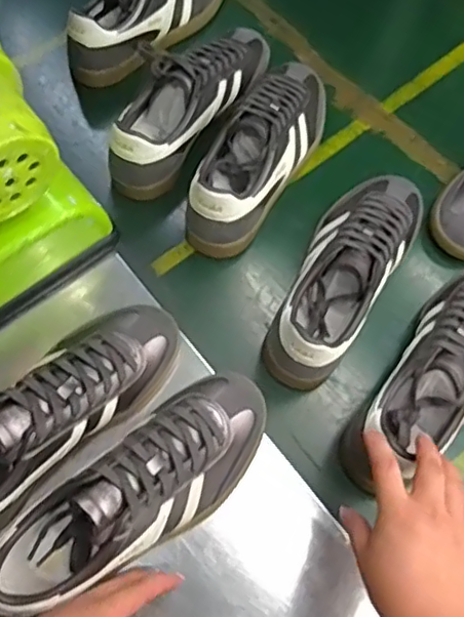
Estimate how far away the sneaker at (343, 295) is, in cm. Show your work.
Edges: (401, 176), (278, 382)
Physical size across the line of sight ~ 24.9 cm
Apparent size = sqrt((401 - 278)**2 + (382 - 176)**2) = 240 px
Focal length ~ 620 px
Depth = focal length * physical size / apparent size = 620 * 24.9 / 240 = 64.3 cm
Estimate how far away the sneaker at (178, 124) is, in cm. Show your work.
Edges: (250, 28), (118, 193)
Physical size across the line of sight ~ 24.7 cm
Apparent size = sqrt((250 - 118)**2 + (193 - 28)**2) = 211 px
Depth = focal length * physical size / apparent size = 620 * 24.7 / 211 = 72.6 cm
